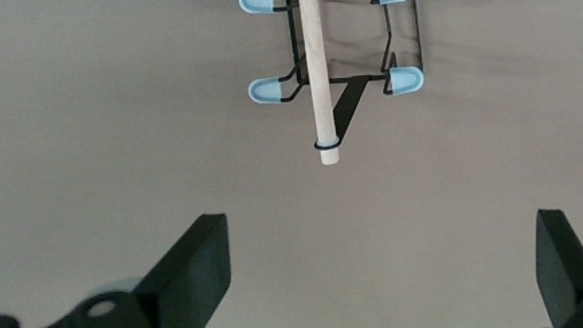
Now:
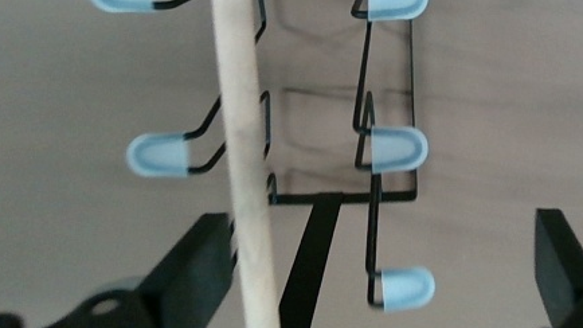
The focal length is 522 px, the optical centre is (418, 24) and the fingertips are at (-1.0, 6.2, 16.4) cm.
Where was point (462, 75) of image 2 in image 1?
out of view
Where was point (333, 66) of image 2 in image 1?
out of view
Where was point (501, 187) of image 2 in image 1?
[484, 65]
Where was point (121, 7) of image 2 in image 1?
out of view
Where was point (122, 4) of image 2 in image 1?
out of view
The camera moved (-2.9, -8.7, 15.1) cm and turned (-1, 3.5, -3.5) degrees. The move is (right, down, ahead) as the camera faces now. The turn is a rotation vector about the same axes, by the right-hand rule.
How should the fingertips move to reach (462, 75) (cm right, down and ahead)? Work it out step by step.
Match in image 1: out of view, so can't triangulate
Estimated depth ≈ 37.1 cm
Right of the camera = (x - centre x) × depth / focal length = (462 - 418) × 37.1 / 522 = 3.1 cm
Down from the camera = (y - centre y) × depth / focal length = (75 - 24) × 37.1 / 522 = 3.6 cm
From the fingertips = (right, down, depth) - fingertips = (3.1, 3.6, 37.1) - (-1.0, 6.2, 16.4) = (4.1, -2.6, 20.7) cm
Between the fingers? no
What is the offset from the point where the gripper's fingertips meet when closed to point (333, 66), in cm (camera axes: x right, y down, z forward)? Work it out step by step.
Match in image 1: out of view, so can't triangulate
Estimated depth ≈ 36.8 cm
Right of the camera = (x - centre x) × depth / focal length = (333 - 418) × 36.8 / 522 = -6.0 cm
Down from the camera = (y - centre y) × depth / focal length = (66 - 24) × 36.8 / 522 = 3.0 cm
From the fingertips = (right, down, depth) - fingertips = (-6.0, 3.0, 36.8) - (-1.0, 6.2, 16.4) = (-5.0, -3.2, 20.4) cm
Between the fingers? no
